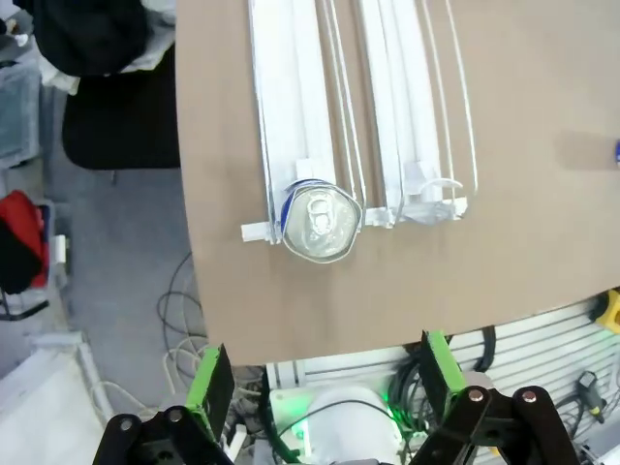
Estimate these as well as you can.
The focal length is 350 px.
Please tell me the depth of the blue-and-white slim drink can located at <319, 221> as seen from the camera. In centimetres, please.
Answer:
The blue-and-white slim drink can located at <319, 221> sits about 21.9 cm away.
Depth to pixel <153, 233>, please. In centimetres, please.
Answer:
124.0 cm or so.
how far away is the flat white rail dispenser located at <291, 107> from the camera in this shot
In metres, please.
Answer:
That's 0.331 m.
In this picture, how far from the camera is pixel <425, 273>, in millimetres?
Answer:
386 mm, roughly.
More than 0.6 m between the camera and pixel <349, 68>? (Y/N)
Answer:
N
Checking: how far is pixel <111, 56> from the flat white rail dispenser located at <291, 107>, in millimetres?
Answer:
Just about 603 mm.
